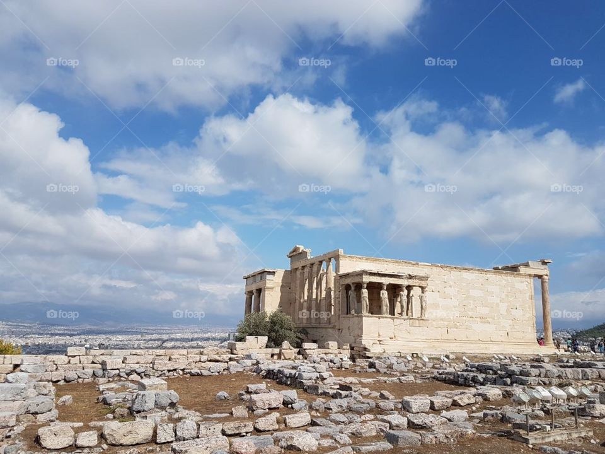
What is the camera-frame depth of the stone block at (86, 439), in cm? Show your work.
Opposite edges: (75, 439), (98, 439)
Actual size across the view ≈ 37.7 cm
Size in the image = 98 − 75 = 23 px
Focal length ≈ 480 px
Depth = focal length × actual size / size in the image = 480 × 37.7 / 23 = 786.8 cm
